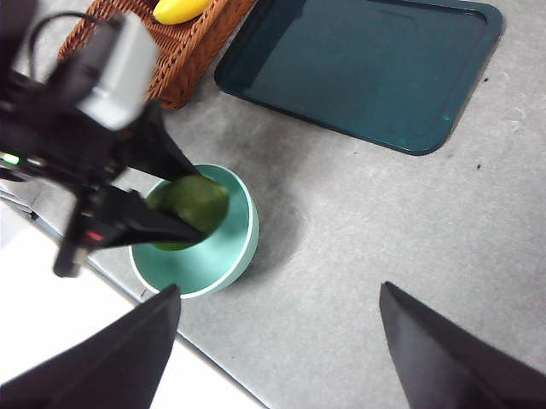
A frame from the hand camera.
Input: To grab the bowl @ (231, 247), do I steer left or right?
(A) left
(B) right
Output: A
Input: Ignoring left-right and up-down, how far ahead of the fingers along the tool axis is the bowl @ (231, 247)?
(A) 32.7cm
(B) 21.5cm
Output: B
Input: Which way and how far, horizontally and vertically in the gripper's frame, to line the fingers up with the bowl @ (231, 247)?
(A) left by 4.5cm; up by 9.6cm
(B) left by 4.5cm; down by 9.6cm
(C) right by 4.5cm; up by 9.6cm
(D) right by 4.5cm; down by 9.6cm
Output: B
